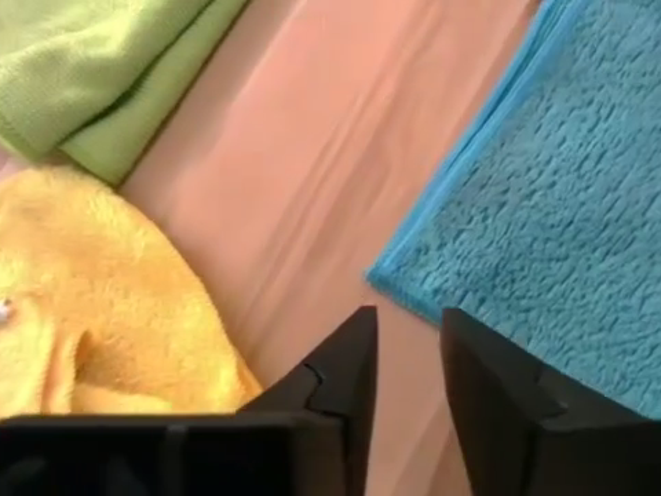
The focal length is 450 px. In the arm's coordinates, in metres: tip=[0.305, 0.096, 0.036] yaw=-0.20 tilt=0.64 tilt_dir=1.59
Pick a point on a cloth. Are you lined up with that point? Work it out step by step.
Cloth: pixel (607, 228)
Going straight down, the gripper lands at: (428, 345)
Gap right in the picture ~ 0.065 m
Gap up in the picture ~ 0.040 m
Picture right, in the arm's axes = (cos(yaw), sin(yaw)) = (cos(-0.20), sin(-0.20)) = (0.980, -0.199)
Picture up, in the arm's axes = (-sin(yaw), cos(yaw)) = (0.199, 0.980)
Move = gap right * picture right + gap up * picture up = 0.065 * (0.980, -0.199) + 0.040 * (0.199, 0.980) = (0.072, 0.026) m
Target = tip + move = (0.305, 0.096) + (0.072, 0.026) = (0.377, 0.122) m
Distance to move = sqrt(0.072**2 + 0.026**2) = 0.077 m
Lined up (within 0.02 m)? 0.077 >= 0.02, so no
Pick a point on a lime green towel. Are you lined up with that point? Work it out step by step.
Lime green towel: pixel (65, 73)
Going straight down, the gripper lands at: (428, 345)
Gap right in the picture ~ -0.136 m
Gap up in the picture ~ 0.102 m
Picture right, in the arm's axes = (cos(yaw), sin(yaw)) = (cos(-0.20), sin(-0.20)) = (0.980, -0.199)
Picture up, in the arm's axes = (-sin(yaw), cos(yaw)) = (0.199, 0.980)
Move = gap right * picture right + gap up * picture up = -0.136 * (0.980, -0.199) + 0.102 * (0.199, 0.980) = (-0.113, 0.127) m
Target = tip + move = (0.305, 0.096) + (-0.113, 0.127) = (0.192, 0.223) m
Distance to move = sqrt((-0.113)**2 + 0.127**2) = 0.170 m
Lined up (within 0.02 m)? 0.170 >= 0.02, so no
